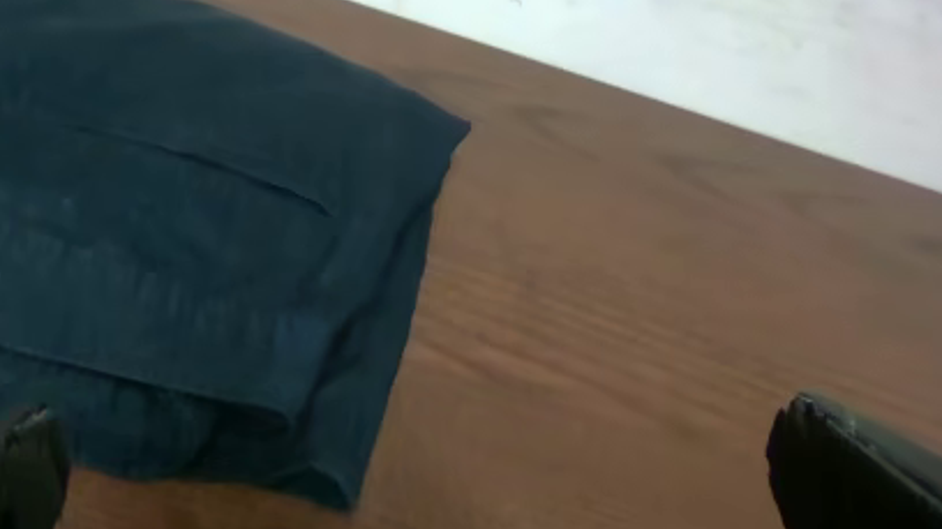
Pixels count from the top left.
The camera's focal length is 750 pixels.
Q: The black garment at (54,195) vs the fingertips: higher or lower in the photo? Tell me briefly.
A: The black garment at (54,195) is higher in the photo.
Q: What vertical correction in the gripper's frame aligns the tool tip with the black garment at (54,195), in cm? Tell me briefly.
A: Move 5.4 cm down.
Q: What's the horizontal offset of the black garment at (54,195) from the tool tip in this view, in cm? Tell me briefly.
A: 13.2 cm left, roughly.
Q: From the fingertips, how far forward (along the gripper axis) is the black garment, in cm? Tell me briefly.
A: Close to 16.7 cm.
